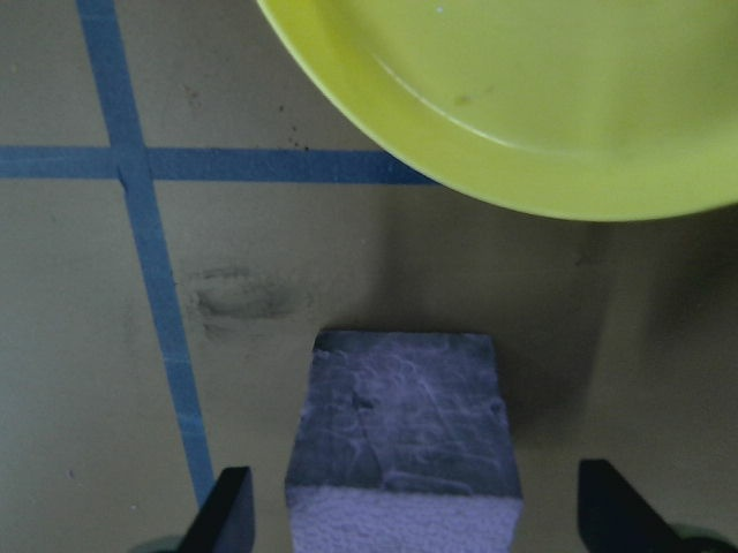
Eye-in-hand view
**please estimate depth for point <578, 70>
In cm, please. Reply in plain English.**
The camera is separated from point <578, 70> by 13.3cm.

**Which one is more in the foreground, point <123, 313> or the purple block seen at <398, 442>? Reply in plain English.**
In the depth comparison of point <123, 313> and the purple block seen at <398, 442>, the closer one is the purple block seen at <398, 442>.

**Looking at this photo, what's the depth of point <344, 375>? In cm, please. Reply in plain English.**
The range from the camera to point <344, 375> is 16.4cm.

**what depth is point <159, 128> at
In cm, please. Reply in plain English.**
The camera depth at point <159, 128> is 15.2cm.

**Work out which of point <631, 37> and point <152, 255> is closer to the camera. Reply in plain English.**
Between point <152, 255> and point <631, 37>, the nearer to the camera turns out to be point <631, 37>.

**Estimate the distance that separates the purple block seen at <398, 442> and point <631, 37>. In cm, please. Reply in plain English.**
The estimated distance from point <631, 37> to the purple block seen at <398, 442> is 11.7cm.

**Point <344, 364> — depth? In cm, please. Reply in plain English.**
From the lens, point <344, 364> is about 16.8cm away.

